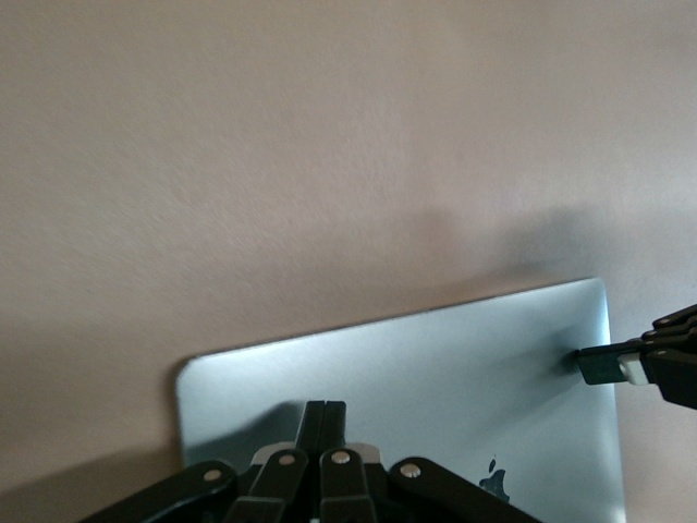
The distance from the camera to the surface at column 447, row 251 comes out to 23.5 cm.
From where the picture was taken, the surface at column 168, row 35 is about 15.6 cm away.
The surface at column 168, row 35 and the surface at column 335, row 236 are 10.3 cm apart.
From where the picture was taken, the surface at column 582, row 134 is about 32.3 cm away.
